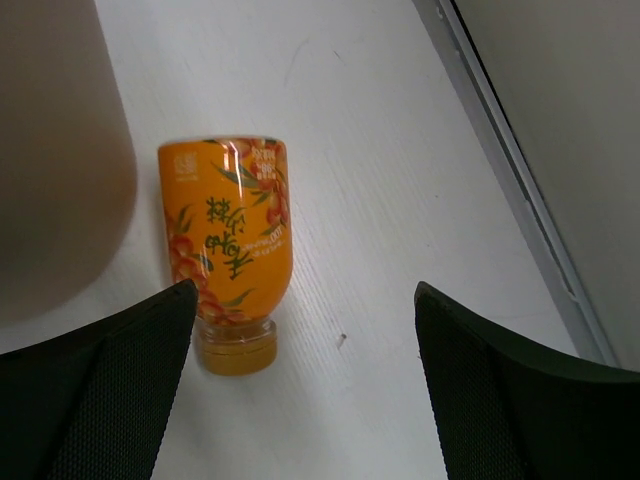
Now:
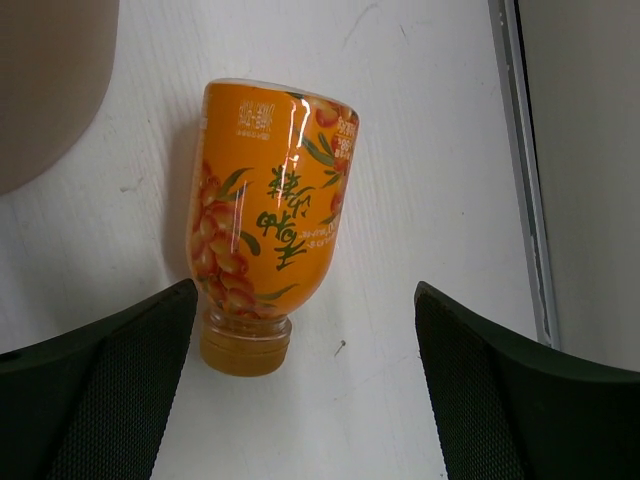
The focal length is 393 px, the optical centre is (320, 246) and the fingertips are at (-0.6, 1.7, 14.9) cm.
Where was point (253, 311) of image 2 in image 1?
[226, 318]
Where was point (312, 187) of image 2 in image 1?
[243, 207]
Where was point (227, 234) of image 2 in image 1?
[188, 259]
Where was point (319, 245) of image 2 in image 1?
[265, 253]
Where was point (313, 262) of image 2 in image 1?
[267, 268]
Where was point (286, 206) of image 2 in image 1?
[225, 227]
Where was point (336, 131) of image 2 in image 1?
[252, 159]
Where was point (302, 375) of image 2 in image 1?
[311, 370]
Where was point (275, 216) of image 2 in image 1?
[218, 237]
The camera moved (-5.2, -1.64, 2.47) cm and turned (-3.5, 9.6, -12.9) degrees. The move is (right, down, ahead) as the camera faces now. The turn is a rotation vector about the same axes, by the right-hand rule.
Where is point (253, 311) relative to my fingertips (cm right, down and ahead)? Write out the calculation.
In image 1: (226, 318)
Lens distortion: small
Without the rotation = (226, 318) rotated by (3.5, -9.6, 12.9) degrees = (142, 266)
Parallax in x = 142 - 253 = -111 px
Pixels from centre = 142 - 320 = -178 px
Depth = (focal length · move right - pixels from centre · move ahead) / parallax = (393 · (-5.2) - (-178) · 2.47) / (-111) = (-2043.6 - (-439.66)) / (-111) = -1603.94 / (-111) = 14.4 cm
Right of the camera = (x - centre x) · depth / focal length = (253 - 320) · 14.4 / 393 = -2.5 cm
Down from the camera = (y - centre y) · depth / focal length = (311 - 246) · 14.4 / 393 = 2.4 cm
From the fingertips = (right, down, depth) - fingertips = (-2.5, 2.4, 14.4) - (-0.6, 1.7, 14.9) = (-1.9, 0.7, -0.5) cm
Is that point where the fingertips would close? yes
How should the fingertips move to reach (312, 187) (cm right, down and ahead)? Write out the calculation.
In image 1: (243, 207)
Lens distortion: small
Without the rotation = (243, 207) rotated by (3.5, -9.6, 12.9) degrees = (185, 155)
Parallax in x = 185 - 312 = -127 px
Pixels from centre = 185 - 320 = -135 px
Depth = (focal length · move right - pixels from centre · move ahead) / parallax = (393 · (-5.2) - (-135) · 2.47) / (-127) = (-2043.6 - (-333.45)) / (-127) = -1710.15 / (-127) = 13.5 cm
Right of the camera = (x - centre x) · depth / focal length = (312 - 320) · 13.5 / 393 = -0.3 cm
Down from the camera = (y - centre y) · depth / focal length = (187 - 246) · 13.5 / 393 = -2.0 cm
From the fingertips = (right, down, depth) - fingertips = (-0.3, -2.0, 13.5) - (-0.6, 1.7, 14.9) = (0.3, -3.7, -1.4) cm
Is that point where the fingertips would close? no
